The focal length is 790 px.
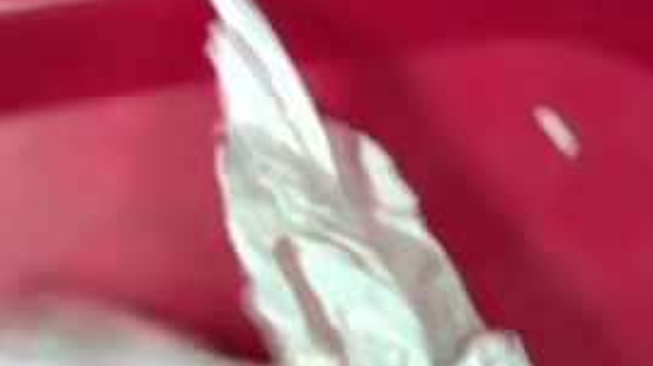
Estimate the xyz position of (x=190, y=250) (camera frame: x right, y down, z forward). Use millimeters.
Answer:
(-19, 9, 108)

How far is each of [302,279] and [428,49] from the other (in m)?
0.035

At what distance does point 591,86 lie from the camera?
10.1cm

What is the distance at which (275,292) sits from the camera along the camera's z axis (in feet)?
0.304

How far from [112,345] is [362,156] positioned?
0.135 feet

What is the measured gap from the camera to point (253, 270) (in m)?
0.094

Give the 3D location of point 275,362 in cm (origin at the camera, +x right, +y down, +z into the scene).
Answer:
(-0.7, 2.3, 10.1)

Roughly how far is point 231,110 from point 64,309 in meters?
0.040

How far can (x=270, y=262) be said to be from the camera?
0.303ft

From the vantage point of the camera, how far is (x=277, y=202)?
91 millimetres

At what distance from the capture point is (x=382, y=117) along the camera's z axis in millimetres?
104

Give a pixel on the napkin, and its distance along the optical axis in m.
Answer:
[350, 345], 0.090 m

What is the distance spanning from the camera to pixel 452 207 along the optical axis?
0.340ft

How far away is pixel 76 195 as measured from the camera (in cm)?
11.0

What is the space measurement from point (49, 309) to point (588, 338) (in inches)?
2.90
